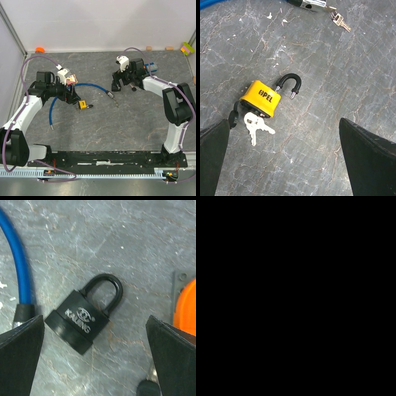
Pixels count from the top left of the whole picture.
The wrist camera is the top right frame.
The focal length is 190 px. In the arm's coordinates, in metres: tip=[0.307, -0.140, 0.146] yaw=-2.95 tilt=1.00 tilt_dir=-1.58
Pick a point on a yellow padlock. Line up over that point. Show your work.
Yellow padlock: at (262, 98)
Spot straight below the gripper: (257, 119)
Gap right in the image ~ 0.005 m
Gap up in the image ~ 0.029 m
Image right, in the arm's axes = (cos(yaw), sin(yaw)) = (cos(-2.95), sin(-2.95)) = (-0.982, -0.190)
Image up, in the arm's axes = (-sin(yaw), cos(yaw)) = (0.190, -0.982)
Move = gap right * image right + gap up * image up = 0.005 * (-0.982, -0.190) + 0.029 * (0.190, -0.982) = (0.001, -0.029) m
New position = tip + move = (0.307, -0.140) + (0.001, -0.029) = (0.308, -0.169) m
Length of the move = sqrt(0.001**2 + (-0.029)**2) = 0.029 m
Lined up before moving (within 0.02 m)? 0.029 >= 0.02, so no
